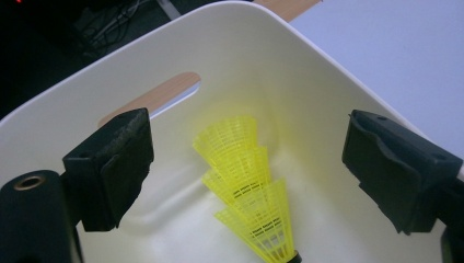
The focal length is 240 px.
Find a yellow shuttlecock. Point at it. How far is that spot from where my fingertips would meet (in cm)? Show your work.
Where the fingertips would meet: pixel (253, 145), depth ≈ 11.2 cm
Yellow shuttlecock: pixel (239, 175), depth ≈ 21.0 cm
Forward = object depth - fingertip depth = 21.0 - 11.2 = 9.8 cm
Right of the fingertips ≈ -0.3 cm
Down from the fingertips ≈ 3.3 cm
Distance = √(forward² + right² + down²) = √(9.8² + (-0.3)² + 3.3²) = 10.3 cm
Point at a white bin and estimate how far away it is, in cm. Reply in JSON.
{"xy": [273, 79], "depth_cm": 17.2}
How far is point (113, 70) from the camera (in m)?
0.144
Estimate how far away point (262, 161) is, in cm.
21.3
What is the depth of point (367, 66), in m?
0.271
